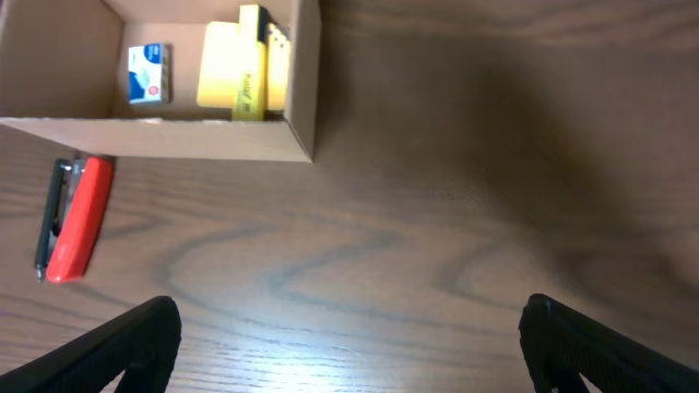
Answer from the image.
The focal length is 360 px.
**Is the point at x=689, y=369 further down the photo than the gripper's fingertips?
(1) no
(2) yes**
2

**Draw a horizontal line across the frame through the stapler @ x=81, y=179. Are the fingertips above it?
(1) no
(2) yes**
1

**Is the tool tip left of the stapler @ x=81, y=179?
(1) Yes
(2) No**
2

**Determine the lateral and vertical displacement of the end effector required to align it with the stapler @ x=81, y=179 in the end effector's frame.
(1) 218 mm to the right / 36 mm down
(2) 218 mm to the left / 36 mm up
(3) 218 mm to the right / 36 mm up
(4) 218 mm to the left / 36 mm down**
4

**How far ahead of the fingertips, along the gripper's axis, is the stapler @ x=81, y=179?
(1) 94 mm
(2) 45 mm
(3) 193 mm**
3

